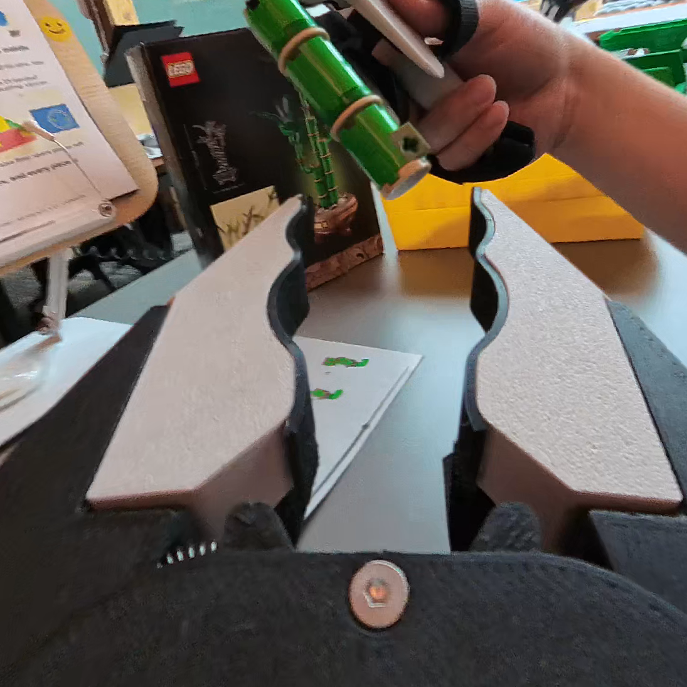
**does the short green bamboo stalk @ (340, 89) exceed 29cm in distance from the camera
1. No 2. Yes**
1. No

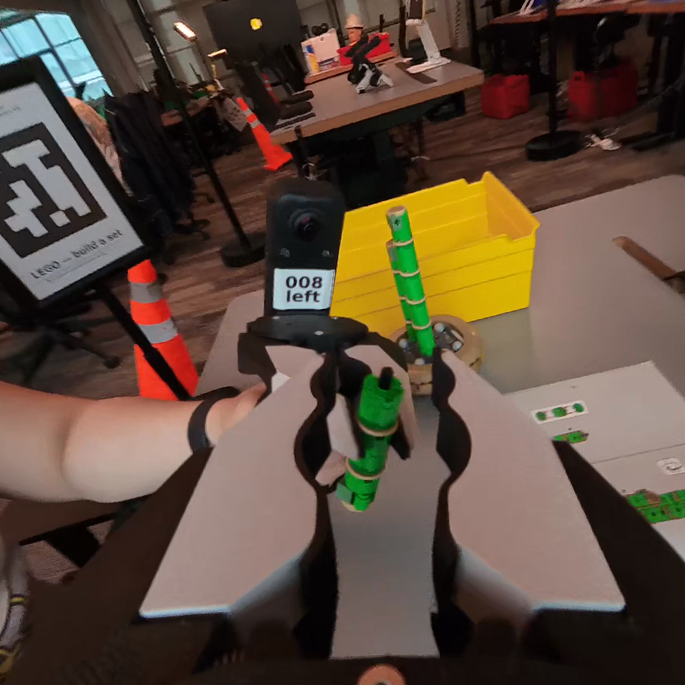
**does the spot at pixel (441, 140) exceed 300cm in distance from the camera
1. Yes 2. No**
1. Yes

